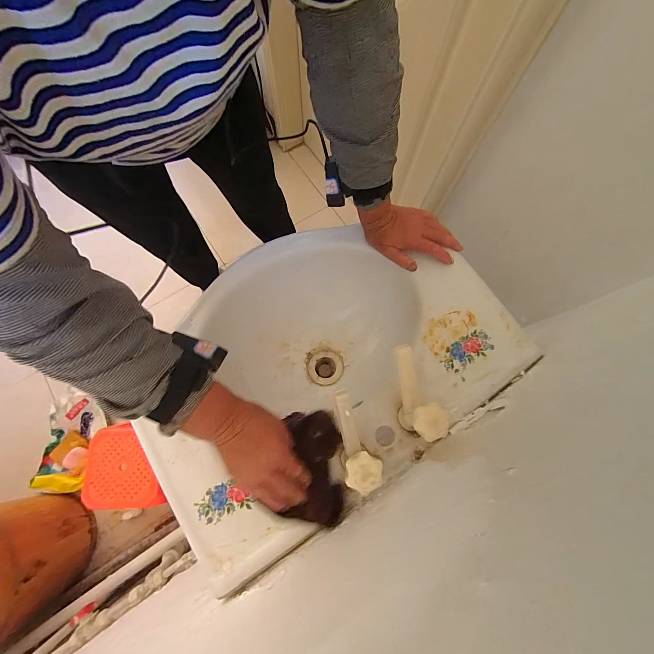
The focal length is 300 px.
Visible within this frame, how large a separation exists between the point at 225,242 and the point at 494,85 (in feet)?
3.496

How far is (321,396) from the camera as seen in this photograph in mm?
561

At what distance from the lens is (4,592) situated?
0.688 metres

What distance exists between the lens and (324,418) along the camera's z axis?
1.411 ft

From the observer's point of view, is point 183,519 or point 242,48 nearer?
point 242,48

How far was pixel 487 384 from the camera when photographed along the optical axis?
18.13 inches

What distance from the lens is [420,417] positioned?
0.373m

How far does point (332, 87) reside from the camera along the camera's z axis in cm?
30.5

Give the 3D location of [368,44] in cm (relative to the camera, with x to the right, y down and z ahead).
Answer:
(3.8, -25.8, 27.4)

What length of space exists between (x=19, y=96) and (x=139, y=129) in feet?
0.275

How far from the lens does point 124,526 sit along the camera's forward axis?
3.408 ft

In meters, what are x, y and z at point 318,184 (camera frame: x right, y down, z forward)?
(-0.040, -0.656, 1.383)

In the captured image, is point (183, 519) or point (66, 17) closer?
point (66, 17)

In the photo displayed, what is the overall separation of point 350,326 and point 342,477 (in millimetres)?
273

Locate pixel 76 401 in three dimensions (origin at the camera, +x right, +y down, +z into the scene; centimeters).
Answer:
(-89.0, 26.3, 106.5)

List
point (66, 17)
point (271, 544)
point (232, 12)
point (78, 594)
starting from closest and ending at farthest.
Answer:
1. point (66, 17)
2. point (232, 12)
3. point (271, 544)
4. point (78, 594)

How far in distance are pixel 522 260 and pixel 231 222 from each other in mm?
1074

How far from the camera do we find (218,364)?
38.0cm

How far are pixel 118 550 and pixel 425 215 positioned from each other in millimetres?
1377

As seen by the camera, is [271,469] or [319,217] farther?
[319,217]

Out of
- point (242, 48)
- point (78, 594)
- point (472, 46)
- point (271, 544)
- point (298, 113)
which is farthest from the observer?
point (298, 113)

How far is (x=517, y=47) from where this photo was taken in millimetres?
424

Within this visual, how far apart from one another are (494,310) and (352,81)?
0.385 meters
